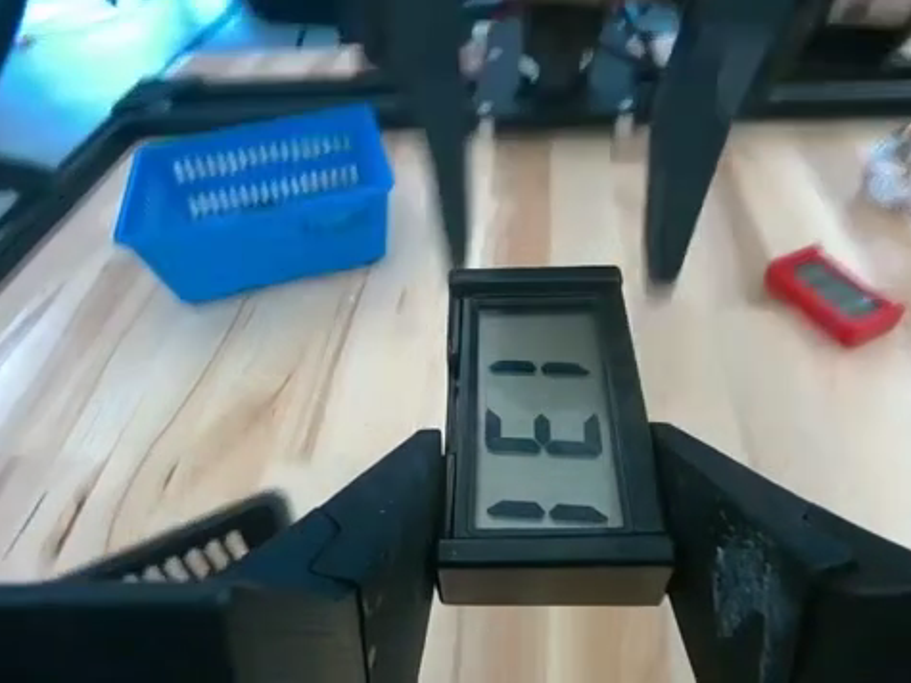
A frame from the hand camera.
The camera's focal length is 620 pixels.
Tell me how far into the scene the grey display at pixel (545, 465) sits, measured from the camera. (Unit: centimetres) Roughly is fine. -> 10 centimetres
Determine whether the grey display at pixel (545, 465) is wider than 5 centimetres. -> no
